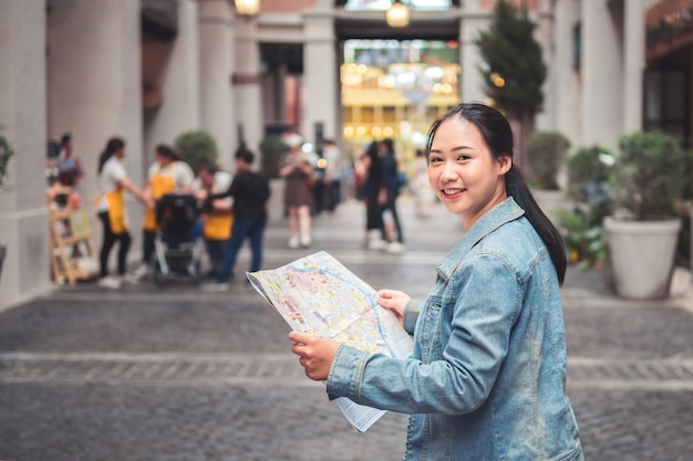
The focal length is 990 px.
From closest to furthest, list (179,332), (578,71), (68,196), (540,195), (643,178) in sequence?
(179,332) → (643,178) → (68,196) → (540,195) → (578,71)

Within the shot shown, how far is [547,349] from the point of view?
2303 mm

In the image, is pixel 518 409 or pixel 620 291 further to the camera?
pixel 620 291

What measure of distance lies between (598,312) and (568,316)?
0.42 m

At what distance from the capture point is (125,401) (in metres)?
6.55

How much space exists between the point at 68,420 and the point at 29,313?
14.5ft

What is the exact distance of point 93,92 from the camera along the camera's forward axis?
15.3 metres

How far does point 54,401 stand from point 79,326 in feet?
9.61

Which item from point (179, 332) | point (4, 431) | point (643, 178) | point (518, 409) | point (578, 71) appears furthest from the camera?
point (578, 71)

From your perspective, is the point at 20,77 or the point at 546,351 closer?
the point at 546,351

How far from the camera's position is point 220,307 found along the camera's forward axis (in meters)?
10.6

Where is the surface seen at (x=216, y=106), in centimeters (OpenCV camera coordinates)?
(-335, -319, 2536)

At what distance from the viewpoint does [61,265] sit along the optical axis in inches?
503

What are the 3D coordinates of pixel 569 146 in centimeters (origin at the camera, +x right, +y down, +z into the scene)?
(439, -166, 1939)

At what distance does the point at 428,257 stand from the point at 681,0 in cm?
530

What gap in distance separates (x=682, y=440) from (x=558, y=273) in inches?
142

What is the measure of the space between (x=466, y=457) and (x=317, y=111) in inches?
1148

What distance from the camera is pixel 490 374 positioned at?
2.16m

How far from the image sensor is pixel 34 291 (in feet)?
37.6

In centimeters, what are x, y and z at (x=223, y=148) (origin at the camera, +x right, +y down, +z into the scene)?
(-315, -209, 2516)

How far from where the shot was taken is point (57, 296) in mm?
11383

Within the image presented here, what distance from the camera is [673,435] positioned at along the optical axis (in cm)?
568
